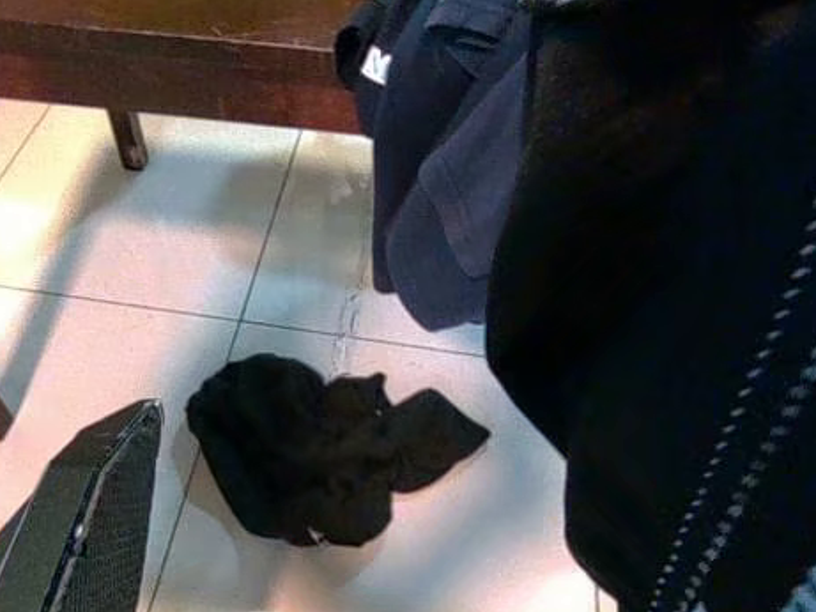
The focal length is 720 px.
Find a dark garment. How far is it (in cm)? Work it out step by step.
Position in the image: (310, 457)
Edges: (195, 434), (437, 477)
Size in the image = √((437 − 195)² + (477 − 434)²) = 246 px
Physical size ≈ 32.3 cm
Depth = focal length × physical size / size in the image = 720 × 32.3 / 246 = 94.5 cm
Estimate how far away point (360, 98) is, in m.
0.444
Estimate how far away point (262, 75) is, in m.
0.476
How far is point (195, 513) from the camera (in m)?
0.931
